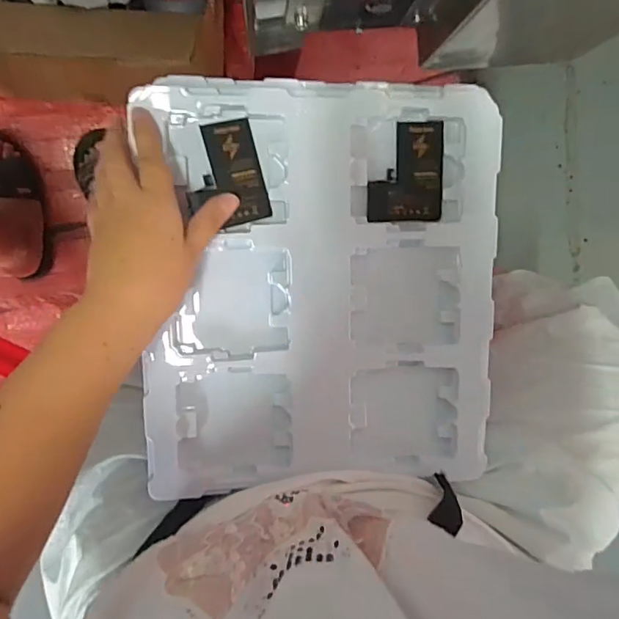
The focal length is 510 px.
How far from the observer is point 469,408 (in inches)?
16.88

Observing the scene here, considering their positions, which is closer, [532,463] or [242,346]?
[242,346]

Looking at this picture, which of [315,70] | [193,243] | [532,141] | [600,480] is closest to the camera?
[193,243]

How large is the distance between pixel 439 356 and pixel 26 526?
12.27 inches

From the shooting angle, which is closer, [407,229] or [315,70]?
[407,229]

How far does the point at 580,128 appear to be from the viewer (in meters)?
1.008

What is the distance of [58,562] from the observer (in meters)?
0.445

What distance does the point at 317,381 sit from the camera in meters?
0.411

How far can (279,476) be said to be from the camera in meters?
0.415

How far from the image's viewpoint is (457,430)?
1.419ft

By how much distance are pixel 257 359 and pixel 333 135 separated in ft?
0.605

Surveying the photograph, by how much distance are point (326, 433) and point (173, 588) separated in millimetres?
206

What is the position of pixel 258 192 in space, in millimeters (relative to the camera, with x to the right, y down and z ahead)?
(-39, -90, 389)

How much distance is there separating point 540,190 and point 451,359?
79.0 cm

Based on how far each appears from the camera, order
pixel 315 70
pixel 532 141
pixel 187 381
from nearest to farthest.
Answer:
pixel 187 381
pixel 315 70
pixel 532 141

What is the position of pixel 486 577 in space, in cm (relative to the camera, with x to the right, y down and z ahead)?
(7.2, 10.9, 20.6)

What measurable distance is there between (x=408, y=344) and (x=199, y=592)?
25.8 cm

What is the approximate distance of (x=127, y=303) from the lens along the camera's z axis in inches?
12.31

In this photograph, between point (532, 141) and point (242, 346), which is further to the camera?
point (532, 141)

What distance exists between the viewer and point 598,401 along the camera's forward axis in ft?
1.638

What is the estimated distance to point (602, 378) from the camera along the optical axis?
1.668 feet

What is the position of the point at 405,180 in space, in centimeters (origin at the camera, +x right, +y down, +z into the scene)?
(7.7, -10.2, 40.1)

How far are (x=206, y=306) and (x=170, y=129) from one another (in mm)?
135
